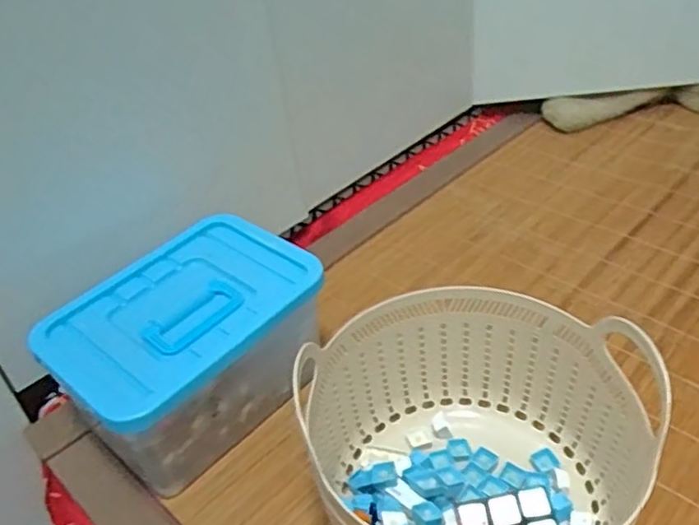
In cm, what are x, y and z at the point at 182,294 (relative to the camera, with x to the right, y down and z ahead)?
(-15.0, 2.8, 57.5)

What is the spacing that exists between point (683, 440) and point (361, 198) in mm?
490

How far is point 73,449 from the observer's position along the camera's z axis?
596 millimetres

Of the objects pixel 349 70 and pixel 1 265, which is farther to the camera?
pixel 349 70

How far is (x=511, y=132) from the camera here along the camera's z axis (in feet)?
3.302

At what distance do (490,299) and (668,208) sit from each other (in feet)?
1.325

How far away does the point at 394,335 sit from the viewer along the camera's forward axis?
0.542 m

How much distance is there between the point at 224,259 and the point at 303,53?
0.269 m

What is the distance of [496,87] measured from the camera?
102.4 centimetres

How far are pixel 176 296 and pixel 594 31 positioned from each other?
0.770m

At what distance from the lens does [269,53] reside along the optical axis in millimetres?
676

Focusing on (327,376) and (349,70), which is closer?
(327,376)

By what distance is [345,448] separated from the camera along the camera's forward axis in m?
0.534

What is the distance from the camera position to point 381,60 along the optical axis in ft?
2.703

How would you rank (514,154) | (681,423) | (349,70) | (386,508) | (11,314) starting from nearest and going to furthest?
1. (386,508)
2. (681,423)
3. (11,314)
4. (349,70)
5. (514,154)

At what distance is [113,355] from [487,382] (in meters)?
0.319

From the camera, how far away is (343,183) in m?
0.843

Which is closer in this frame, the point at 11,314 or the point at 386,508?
the point at 386,508

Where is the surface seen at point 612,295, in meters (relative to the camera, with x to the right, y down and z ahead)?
(0.282, 0.035, 0.687)

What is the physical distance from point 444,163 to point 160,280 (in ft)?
1.615

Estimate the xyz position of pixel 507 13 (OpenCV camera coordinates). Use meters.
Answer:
(0.235, -0.370, 0.954)

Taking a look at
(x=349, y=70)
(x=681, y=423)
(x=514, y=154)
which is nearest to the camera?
(x=681, y=423)

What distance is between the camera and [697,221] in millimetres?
773
